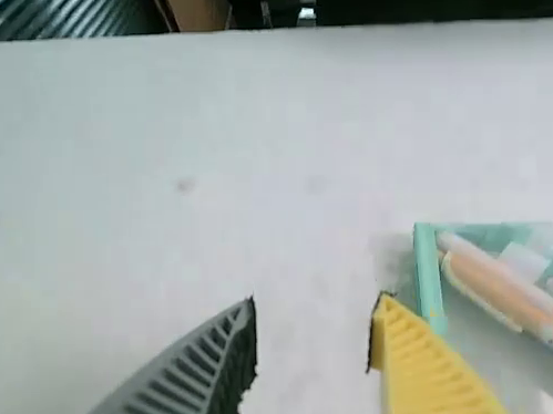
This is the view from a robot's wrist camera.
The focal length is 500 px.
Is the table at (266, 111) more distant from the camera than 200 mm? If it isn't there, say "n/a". yep
